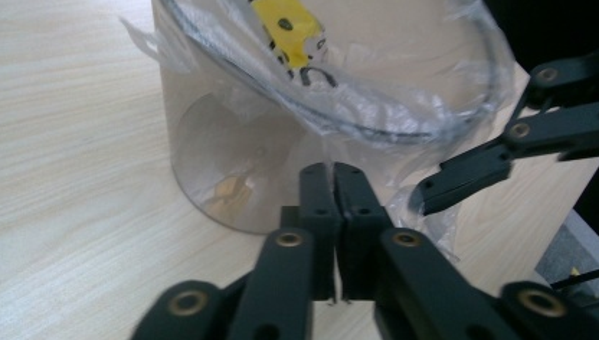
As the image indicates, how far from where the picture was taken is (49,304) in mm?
174

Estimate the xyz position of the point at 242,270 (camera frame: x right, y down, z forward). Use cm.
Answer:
(-4.0, 7.0, 21.8)

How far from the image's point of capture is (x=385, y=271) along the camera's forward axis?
7.0 centimetres

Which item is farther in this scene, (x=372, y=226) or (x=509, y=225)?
(x=509, y=225)

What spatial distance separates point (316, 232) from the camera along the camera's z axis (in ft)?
0.261

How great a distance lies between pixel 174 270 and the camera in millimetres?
203

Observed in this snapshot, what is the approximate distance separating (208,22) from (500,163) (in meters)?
0.092

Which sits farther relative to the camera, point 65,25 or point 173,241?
point 65,25

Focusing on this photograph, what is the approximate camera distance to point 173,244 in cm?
21.0

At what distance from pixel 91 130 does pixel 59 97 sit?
0.035 meters

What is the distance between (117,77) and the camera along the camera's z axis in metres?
0.250

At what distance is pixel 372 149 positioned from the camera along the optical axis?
92 mm

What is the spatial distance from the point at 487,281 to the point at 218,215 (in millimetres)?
257

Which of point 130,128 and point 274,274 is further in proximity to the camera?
point 130,128

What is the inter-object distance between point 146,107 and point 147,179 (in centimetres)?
6.3

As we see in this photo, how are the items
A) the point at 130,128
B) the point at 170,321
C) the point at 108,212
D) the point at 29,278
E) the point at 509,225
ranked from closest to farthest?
the point at 170,321
the point at 29,278
the point at 108,212
the point at 130,128
the point at 509,225

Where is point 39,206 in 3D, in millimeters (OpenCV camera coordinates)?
(-161, 23, 192)

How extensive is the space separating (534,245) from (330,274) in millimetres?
364

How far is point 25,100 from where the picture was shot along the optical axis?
217mm

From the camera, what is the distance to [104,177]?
8.35 inches

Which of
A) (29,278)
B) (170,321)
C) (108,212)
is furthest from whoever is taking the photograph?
(108,212)

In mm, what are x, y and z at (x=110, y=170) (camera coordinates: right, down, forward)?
(-131, 0, 215)

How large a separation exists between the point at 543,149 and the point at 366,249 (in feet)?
0.239
